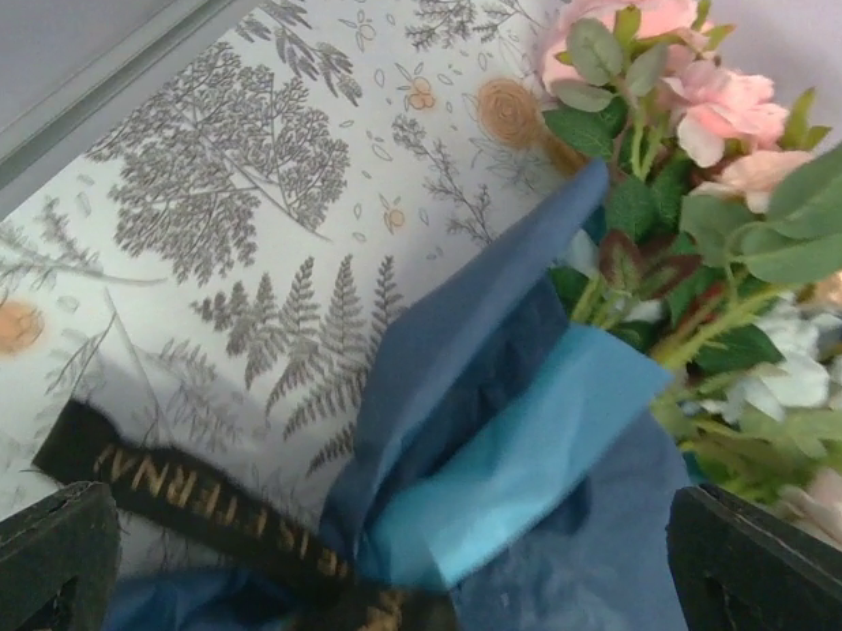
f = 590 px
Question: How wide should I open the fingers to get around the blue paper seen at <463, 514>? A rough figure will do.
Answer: About 35 millimeters, judging by the image.

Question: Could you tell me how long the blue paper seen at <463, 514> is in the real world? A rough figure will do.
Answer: I'd say 104 millimeters.

